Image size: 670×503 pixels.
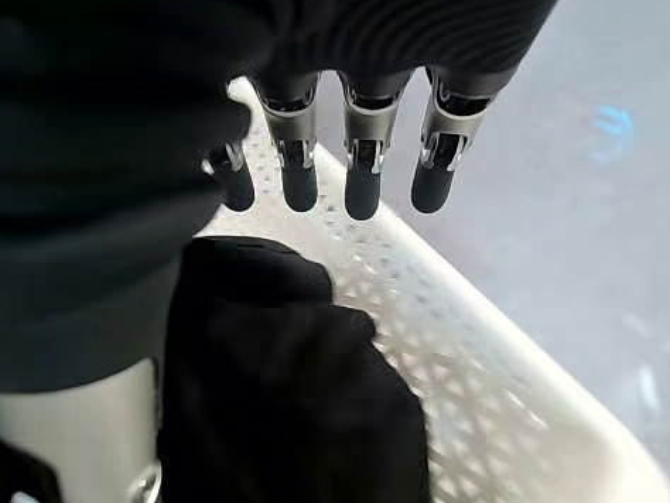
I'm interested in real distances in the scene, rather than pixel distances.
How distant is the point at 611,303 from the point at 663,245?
72 mm

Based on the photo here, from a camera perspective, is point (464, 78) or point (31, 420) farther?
point (464, 78)

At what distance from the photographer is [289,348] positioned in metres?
0.17

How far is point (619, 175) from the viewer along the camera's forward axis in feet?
1.55

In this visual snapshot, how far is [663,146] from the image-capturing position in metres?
0.46

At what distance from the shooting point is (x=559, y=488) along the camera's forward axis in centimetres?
20.3

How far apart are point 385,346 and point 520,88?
1.243ft

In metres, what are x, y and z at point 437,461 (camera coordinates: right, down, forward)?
(0.057, 0.116, 0.236)

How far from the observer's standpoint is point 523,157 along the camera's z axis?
51.3cm

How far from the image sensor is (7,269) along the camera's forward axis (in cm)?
5.1

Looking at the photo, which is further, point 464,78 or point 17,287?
point 464,78

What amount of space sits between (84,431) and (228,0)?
63 millimetres

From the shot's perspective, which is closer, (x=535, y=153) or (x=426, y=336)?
(x=426, y=336)

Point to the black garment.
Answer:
[281,441]

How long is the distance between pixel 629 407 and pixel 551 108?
1.069 feet

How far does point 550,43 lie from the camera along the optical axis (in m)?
0.51

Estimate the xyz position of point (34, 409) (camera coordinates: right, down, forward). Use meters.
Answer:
(-0.043, 0.023, 0.062)

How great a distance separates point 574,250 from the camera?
1.597 ft
